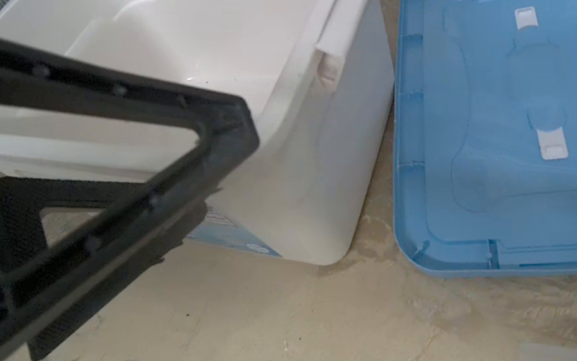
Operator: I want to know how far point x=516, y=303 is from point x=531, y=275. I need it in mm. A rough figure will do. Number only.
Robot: 21
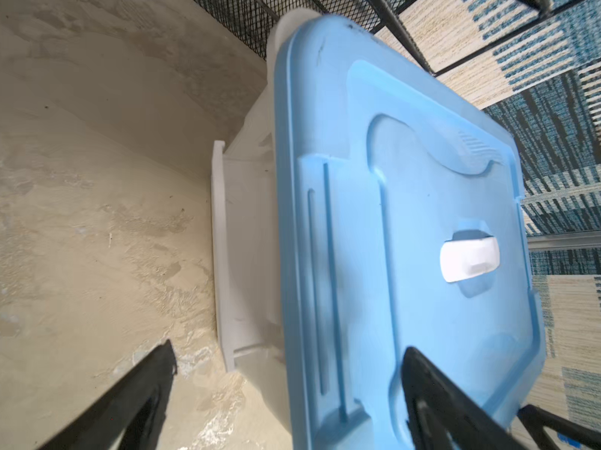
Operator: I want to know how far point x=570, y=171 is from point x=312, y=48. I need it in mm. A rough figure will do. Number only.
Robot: 656
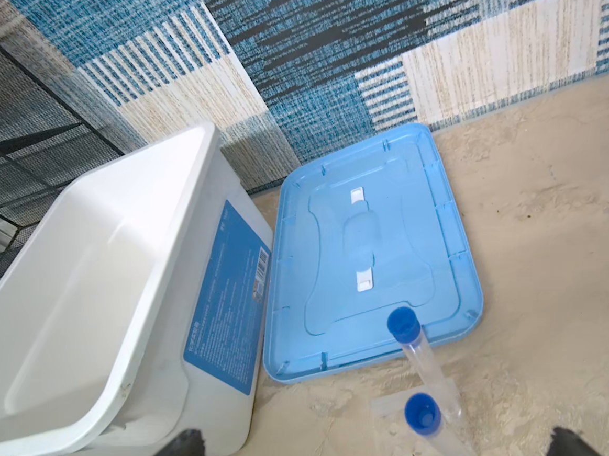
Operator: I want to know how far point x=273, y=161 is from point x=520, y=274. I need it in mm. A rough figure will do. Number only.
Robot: 439
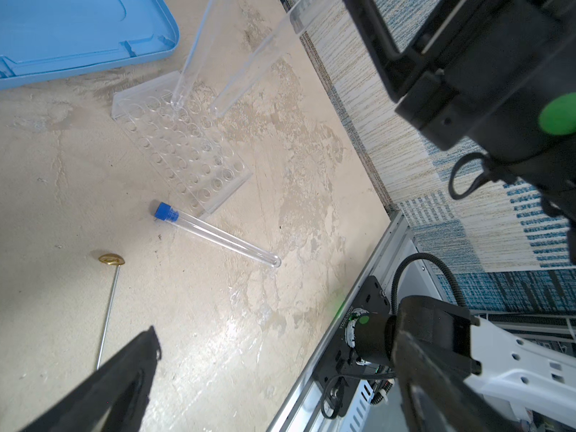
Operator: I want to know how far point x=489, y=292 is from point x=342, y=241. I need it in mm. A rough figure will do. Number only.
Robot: 391
